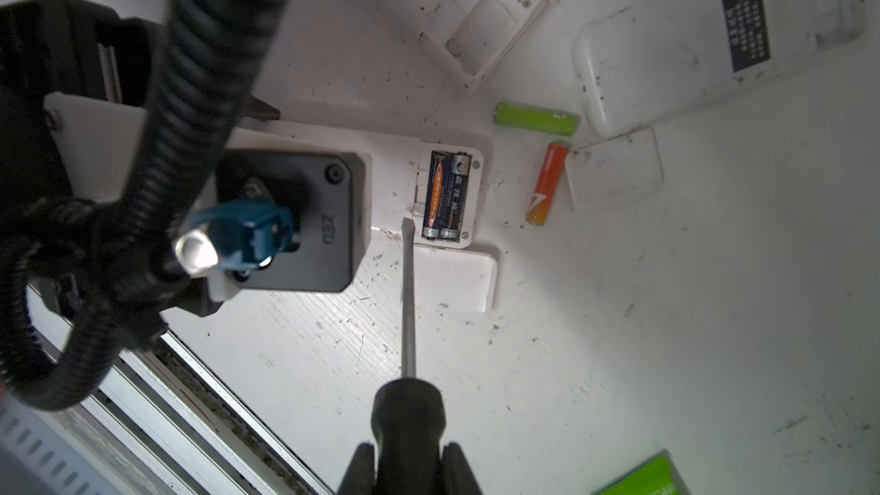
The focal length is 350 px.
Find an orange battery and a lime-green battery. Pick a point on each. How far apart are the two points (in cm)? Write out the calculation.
Orange battery: at (547, 184), depth: about 19.4 cm
Lime-green battery: at (536, 118), depth: about 18.8 cm
Difference in the image plane: about 3.3 cm
Depth difference = 19.4 - 18.8 = 0.6 cm
Distance = sqrt(difference in the image plane^2 + depth difference^2) = sqrt(3.3^2 + 0.6^2) = 3.4 cm
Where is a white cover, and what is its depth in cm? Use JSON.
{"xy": [453, 279], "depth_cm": 21.6}
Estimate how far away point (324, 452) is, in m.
0.245
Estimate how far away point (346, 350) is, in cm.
22.9
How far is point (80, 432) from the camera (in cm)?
24.8
